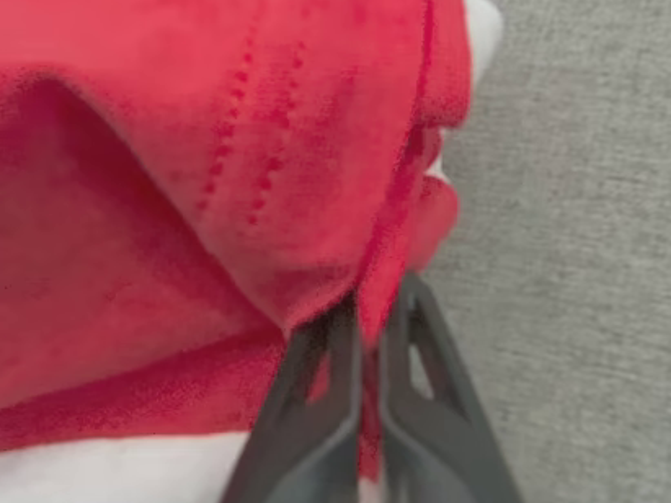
A string stretched from point (118, 484) to point (25, 435) would measure 0.017 m.
Point (118, 484) is at a depth of 0.124 m.
Point (25, 435) appears at a camera distance of 0.126 m.
From the lens, point (564, 165) is about 0.145 m away.
The z-distance from the camera to point (503, 235) is 0.139 m.
